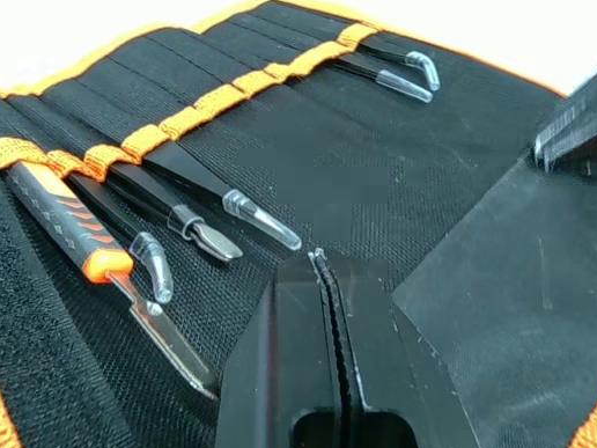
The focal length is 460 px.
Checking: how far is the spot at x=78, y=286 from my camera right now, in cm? Depth: 10.4 centimetres.
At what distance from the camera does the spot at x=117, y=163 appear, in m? Maybe 0.139 metres.
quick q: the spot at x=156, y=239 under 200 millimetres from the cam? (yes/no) Yes.
